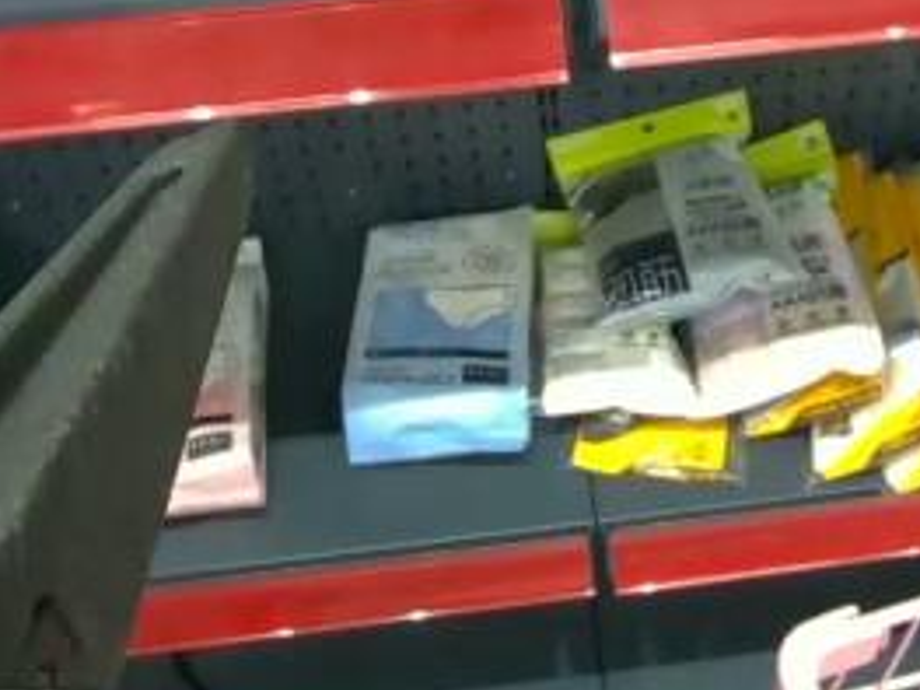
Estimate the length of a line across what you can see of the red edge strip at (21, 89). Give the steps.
Actual size ≈ 3.7 cm
Opposite edges: (16, 30), (26, 135)
Size in pixels = √((26 − 16)² + (135 − 30)²) = 105 px
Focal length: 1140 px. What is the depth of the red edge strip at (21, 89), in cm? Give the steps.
Distance from the camera = focal length × actual size / size in pixels = 1140 × 3.7 / 105 = 40.2 cm
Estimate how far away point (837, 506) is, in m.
0.706
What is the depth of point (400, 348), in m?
0.751
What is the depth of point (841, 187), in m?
0.829
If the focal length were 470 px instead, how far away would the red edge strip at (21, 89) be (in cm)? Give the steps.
Distance from the camera = focal length × actual size / size in pixels = 470 × 3.7 / 105 = 16.6 cm
